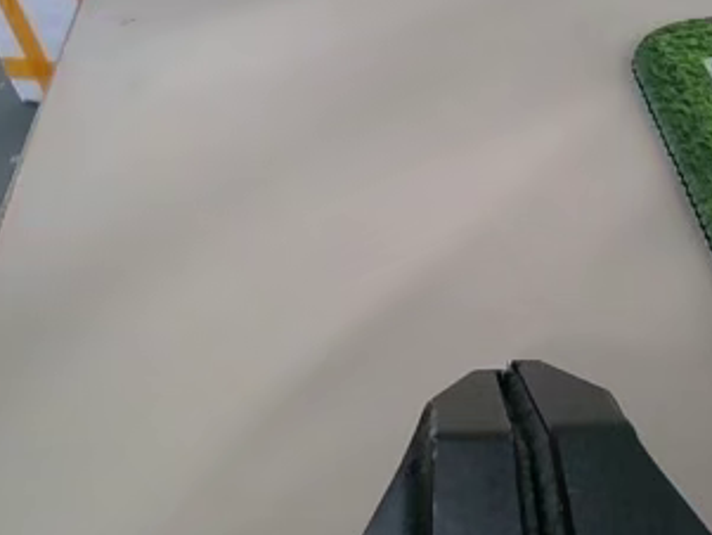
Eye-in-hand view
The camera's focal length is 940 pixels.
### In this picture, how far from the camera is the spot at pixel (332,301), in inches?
The depth is 5.0 in.

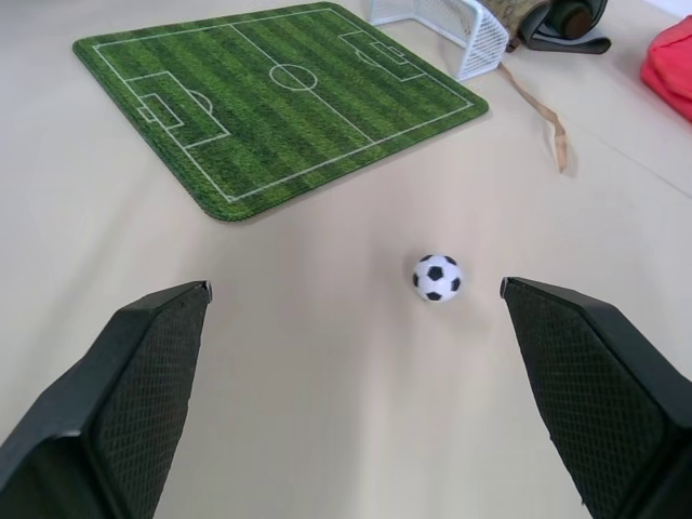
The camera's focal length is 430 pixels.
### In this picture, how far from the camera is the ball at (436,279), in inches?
The depth is 7.3 in.

